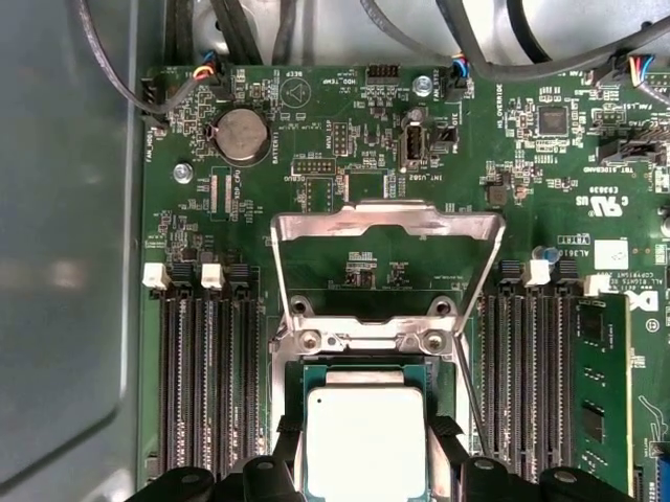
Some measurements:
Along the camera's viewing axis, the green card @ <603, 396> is 0.14 m out.
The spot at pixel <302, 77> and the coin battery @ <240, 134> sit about 0.03 m from each other.
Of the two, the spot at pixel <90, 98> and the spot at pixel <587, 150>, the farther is the spot at pixel <587, 150>.
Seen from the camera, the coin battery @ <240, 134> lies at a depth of 0.16 m.
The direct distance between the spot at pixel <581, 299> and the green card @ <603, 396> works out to 0.03 m.
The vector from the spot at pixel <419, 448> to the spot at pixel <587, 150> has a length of 0.13 m.
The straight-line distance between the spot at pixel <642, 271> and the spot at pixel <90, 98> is 0.21 m.
